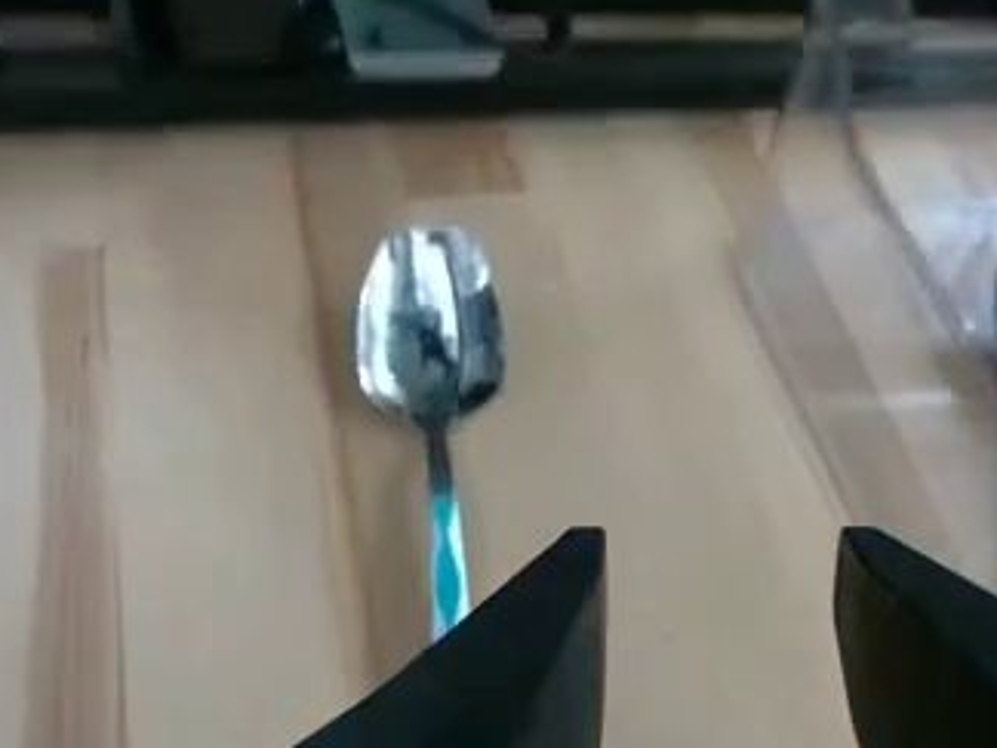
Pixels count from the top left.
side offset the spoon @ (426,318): Left: 72 mm
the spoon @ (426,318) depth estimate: 272 mm
